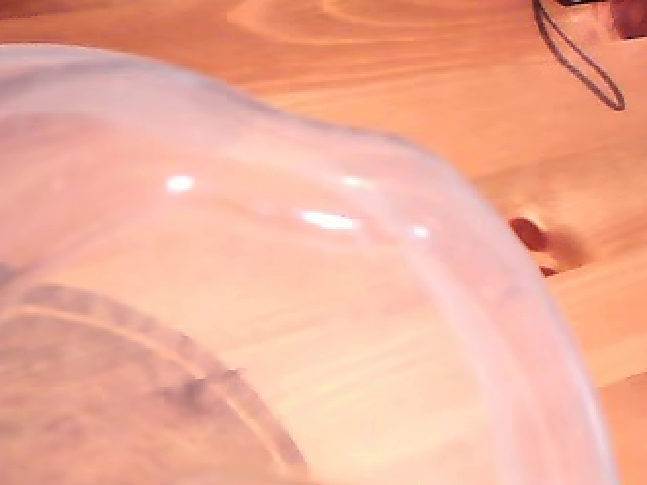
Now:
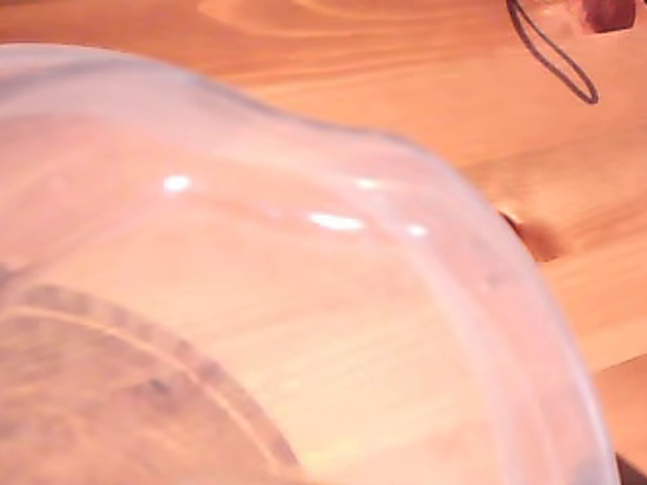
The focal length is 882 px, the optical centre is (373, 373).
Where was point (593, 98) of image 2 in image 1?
[619, 105]
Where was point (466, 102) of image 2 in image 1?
[491, 109]
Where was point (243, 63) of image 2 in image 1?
[270, 71]
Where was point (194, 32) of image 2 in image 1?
[222, 40]
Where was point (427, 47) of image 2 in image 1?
[453, 55]
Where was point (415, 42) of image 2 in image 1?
[441, 49]
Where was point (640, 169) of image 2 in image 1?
out of view
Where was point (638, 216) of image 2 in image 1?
out of view
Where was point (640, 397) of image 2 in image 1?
out of view
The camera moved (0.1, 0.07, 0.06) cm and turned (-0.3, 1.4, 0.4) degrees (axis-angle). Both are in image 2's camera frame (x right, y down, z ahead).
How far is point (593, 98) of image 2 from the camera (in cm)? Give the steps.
Match in image 1: (619, 105)
Lens distortion: small
Without the rotation = (619, 105) rotated by (0.3, -1.4, -0.4) degrees = (594, 100)
Disparity in y = 100 - 98 = 2 px, too small to triangulate
Depth: about 38.2 cm
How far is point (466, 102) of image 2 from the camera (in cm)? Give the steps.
Match in image 1: (491, 109)
Lens distortion: small
Without the rotation = (491, 109) rotated by (0.3, -1.4, -0.4) degrees = (467, 104)
Disparity in y = 104 - 102 = 2 px, too small to triangulate
Depth: about 35.8 cm
